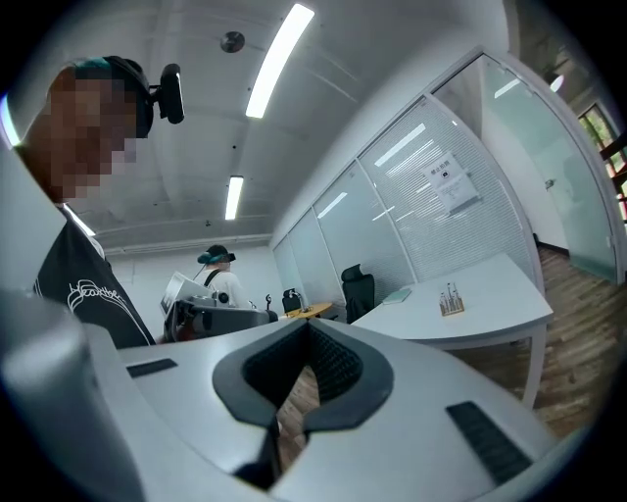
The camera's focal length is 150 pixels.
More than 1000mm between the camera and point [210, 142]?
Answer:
yep
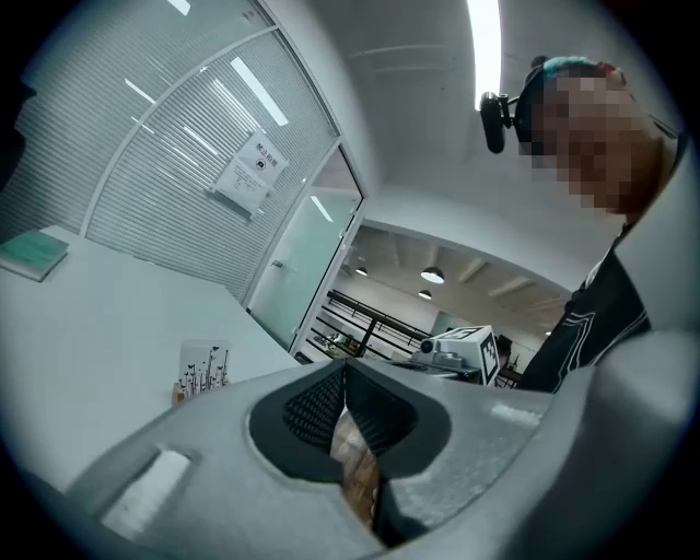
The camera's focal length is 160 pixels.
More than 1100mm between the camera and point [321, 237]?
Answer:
yep
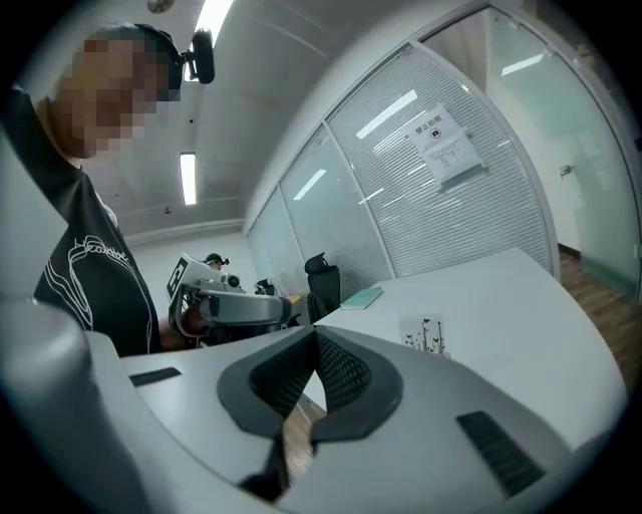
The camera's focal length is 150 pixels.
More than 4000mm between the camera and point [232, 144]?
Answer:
nope
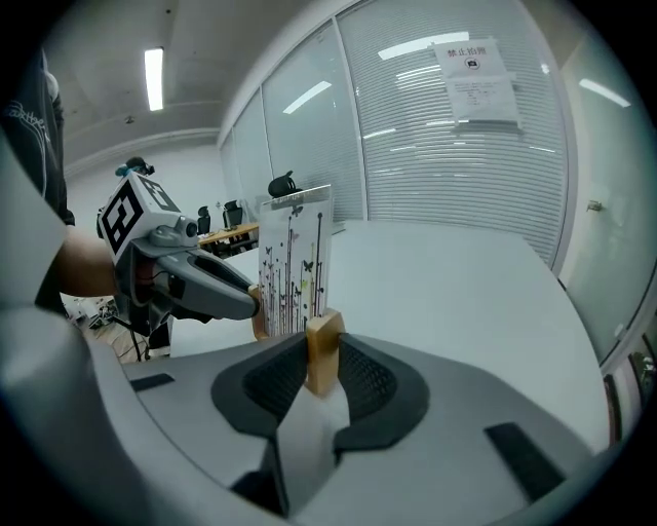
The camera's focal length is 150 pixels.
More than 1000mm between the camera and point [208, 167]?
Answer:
yep
